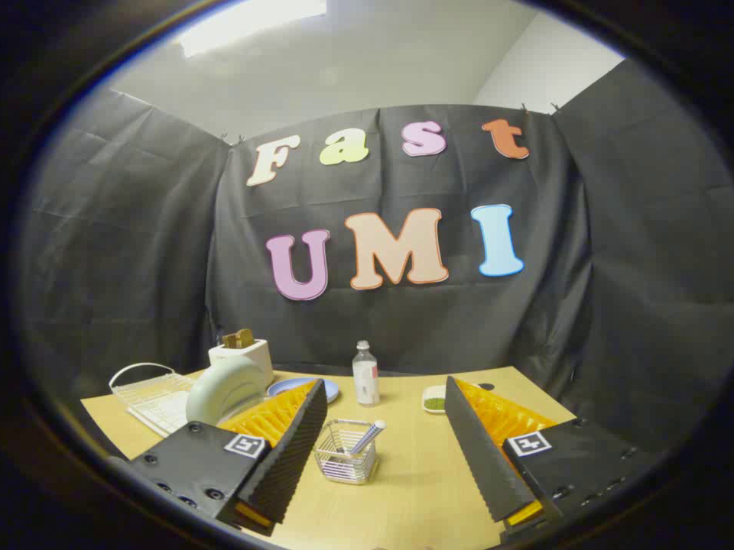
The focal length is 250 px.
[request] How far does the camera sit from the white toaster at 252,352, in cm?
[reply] 63.5 cm.
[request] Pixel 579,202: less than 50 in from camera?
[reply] Yes.
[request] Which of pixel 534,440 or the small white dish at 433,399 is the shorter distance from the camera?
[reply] Pixel 534,440.
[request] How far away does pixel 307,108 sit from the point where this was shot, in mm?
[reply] 1085 mm.
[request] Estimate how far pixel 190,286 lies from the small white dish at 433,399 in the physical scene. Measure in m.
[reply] 1.090 m.
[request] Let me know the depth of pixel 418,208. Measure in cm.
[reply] 89.1 cm.
